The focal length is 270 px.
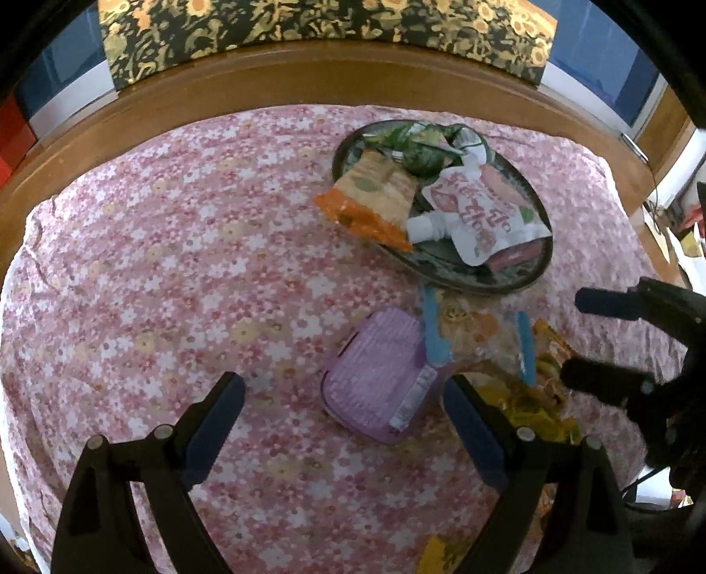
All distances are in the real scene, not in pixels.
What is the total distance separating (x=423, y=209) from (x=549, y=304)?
4.37 inches

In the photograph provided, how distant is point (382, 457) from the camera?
0.355ft

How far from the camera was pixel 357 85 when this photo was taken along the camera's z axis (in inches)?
7.05

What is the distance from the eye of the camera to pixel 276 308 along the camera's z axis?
0.14 meters

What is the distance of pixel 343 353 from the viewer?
11.7 centimetres

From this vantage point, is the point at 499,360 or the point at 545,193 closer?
the point at 499,360

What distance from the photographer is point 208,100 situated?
160 mm

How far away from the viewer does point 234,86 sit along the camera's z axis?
6.18 inches

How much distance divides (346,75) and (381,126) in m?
0.06

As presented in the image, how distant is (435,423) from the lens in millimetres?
116

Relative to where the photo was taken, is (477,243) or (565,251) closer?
(477,243)

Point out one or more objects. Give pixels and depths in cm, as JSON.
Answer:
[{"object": "purple packet", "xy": [375, 384], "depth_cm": 10.9}, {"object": "dark patterned plate", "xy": [507, 287], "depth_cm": 13.9}, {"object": "white-pink spout pouch", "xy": [480, 212], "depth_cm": 13.6}, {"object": "orange-tan snack bag", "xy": [375, 194], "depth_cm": 12.4}, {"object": "pink floral cloth", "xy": [154, 264], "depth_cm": 14.5}, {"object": "wooden rail", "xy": [264, 84], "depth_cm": 16.3}]

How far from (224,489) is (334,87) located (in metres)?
0.29

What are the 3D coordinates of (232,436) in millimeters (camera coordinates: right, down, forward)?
(-51, 64, 108)

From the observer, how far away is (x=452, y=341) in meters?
0.12

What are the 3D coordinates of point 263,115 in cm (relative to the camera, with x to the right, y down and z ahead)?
(-6.5, -15.4, 17.9)

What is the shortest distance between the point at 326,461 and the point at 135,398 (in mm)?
107
